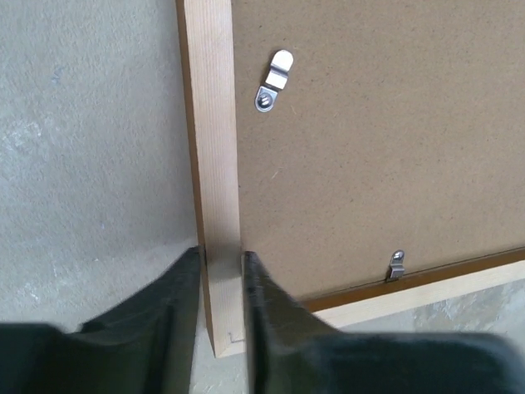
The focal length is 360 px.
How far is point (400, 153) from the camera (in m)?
0.164
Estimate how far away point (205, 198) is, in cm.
13.5
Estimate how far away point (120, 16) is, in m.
0.119
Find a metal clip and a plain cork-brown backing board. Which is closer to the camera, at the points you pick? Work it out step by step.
Metal clip: pixel (276, 80), depth ≈ 13.5 cm
Plain cork-brown backing board: pixel (413, 153), depth ≈ 16.6 cm
Comparison: 13.5 < 16.6
Closer to the camera: metal clip
